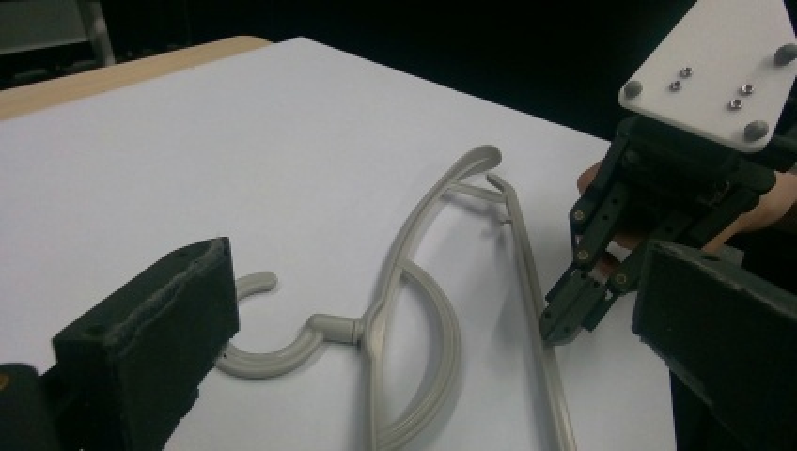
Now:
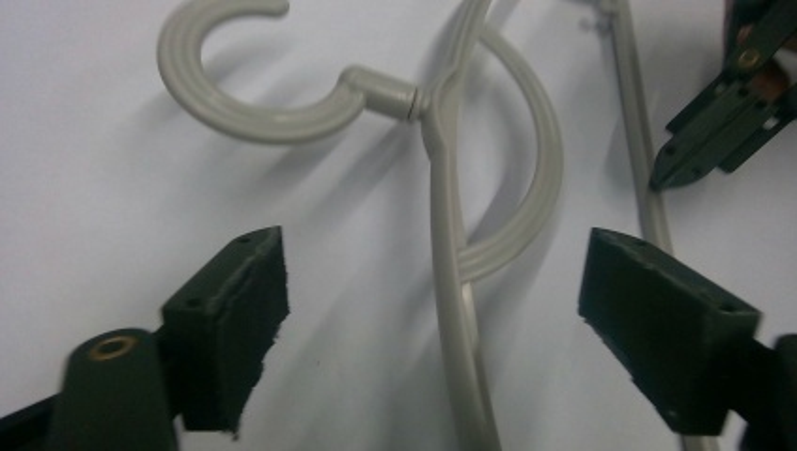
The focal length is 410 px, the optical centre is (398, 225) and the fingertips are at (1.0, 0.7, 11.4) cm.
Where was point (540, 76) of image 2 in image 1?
[443, 286]
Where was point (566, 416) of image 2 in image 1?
out of view
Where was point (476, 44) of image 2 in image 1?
[400, 274]
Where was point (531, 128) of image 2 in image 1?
[436, 330]
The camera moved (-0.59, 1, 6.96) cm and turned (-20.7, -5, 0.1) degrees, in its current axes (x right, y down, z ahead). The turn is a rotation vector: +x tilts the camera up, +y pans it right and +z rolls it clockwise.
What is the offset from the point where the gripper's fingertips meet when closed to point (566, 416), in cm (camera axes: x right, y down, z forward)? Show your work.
Same point in image 1: out of view, so can't triangulate
Depth ≈ 12.9 cm
Right of the camera = (x − centre x) × depth ÷ focal length = (566 − 398) × 12.9 ÷ 410 = 5.3 cm
Down from the camera = (y − centre y) × depth ÷ focal length = (416 − 225) × 12.9 ÷ 410 = 6.0 cm
From the fingertips = (right, down, depth) − fingertips = (5.3, 6.0, 12.9) − (1.0, 0.7, 11.4) = (4.3, 5.3, 1.5) cm
Would closing now pinch that exact spot? no
